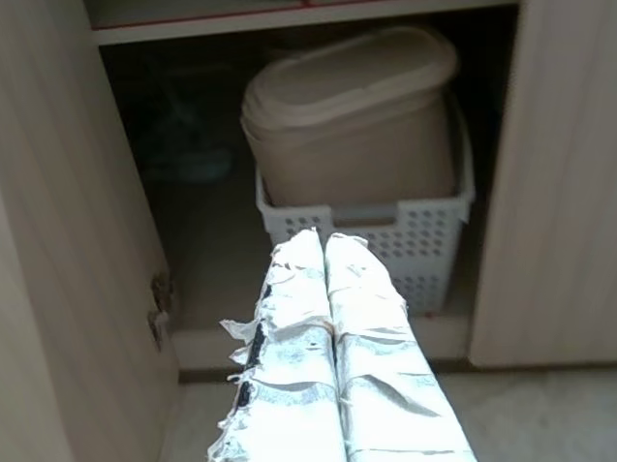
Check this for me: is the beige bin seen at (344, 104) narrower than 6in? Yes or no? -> no
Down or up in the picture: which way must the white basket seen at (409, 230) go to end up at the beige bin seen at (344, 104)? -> up
